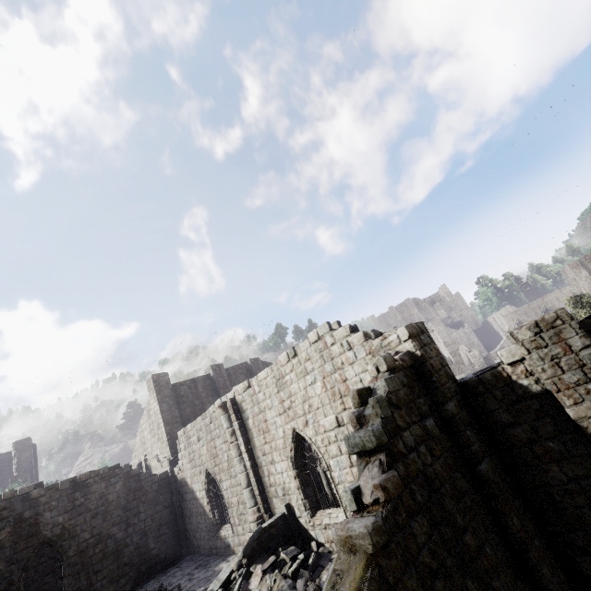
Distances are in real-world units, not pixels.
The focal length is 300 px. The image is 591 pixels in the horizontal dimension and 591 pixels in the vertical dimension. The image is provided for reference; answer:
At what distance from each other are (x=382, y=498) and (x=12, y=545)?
20.1 m

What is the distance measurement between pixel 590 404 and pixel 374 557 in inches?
238

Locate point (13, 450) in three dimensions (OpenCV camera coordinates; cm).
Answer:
(-3231, 1772, 3384)

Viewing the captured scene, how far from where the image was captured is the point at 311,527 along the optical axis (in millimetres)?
11078

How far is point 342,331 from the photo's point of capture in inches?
399

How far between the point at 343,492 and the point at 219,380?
22.1 m

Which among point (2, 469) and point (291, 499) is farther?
point (2, 469)

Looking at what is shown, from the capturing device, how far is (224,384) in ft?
85.6

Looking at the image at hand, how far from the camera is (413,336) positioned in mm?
8266

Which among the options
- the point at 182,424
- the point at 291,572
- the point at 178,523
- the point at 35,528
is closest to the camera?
the point at 291,572

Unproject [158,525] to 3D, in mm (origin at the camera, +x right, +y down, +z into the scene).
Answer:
(-8513, 14302, 18344)

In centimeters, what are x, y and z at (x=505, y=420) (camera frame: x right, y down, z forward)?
(551, 328, 775)

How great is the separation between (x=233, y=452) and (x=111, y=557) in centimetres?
1060

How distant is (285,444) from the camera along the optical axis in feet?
39.9

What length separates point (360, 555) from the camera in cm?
449

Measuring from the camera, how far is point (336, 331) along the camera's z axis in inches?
406

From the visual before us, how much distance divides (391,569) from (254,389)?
9.75 metres

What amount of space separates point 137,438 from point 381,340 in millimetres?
25764

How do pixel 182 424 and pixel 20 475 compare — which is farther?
pixel 20 475

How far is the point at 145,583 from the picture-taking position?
16219mm

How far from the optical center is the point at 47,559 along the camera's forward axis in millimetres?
21156

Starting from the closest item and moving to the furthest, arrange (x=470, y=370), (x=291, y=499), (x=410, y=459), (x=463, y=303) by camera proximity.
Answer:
1. (x=410, y=459)
2. (x=291, y=499)
3. (x=470, y=370)
4. (x=463, y=303)

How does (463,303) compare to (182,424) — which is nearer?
(182,424)
